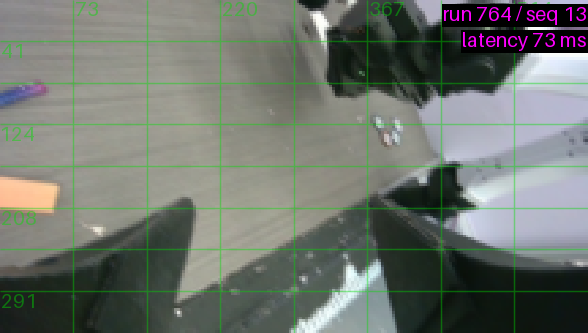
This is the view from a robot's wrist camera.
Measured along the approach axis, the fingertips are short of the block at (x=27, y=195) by 6.0 cm.
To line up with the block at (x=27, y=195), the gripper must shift left.
